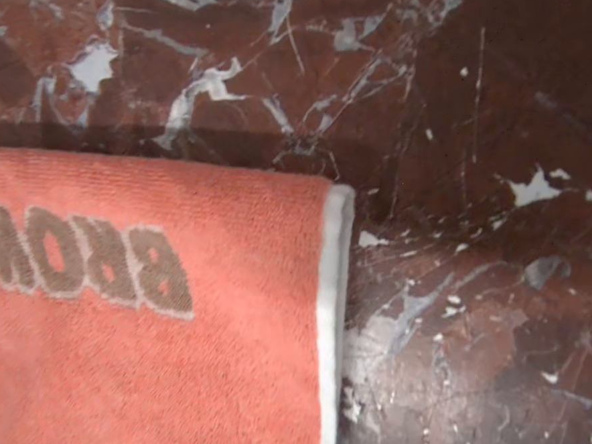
The point at (567, 339) is how far from the point at (275, 114)? Report lengths in mm. Just the number.
112
In three-dimensional space, how far apart are the point at (392, 396) and the point at (151, 267)? Report lengths in mm. Just the number.
98
camera to the point at (392, 396) distance pls
Report lengths in mm. Just the number.
158
is the point at (505, 1) closer than 200 millimetres to the camera
Return a boolean.
True
Q: distance between the point at (116, 315) and the point at (296, 112)? Report lengths in mm. Just the number.
106
From this vantage point, how far off is the point at (275, 114)? Report lengths in mm. Just the number.
152
Which one is farther, camera-wise: the point at (116, 315) or the point at (567, 339)?
point at (116, 315)
What's the depth of the point at (151, 267) in this frame? Report lengths in mm. Just the number.
168
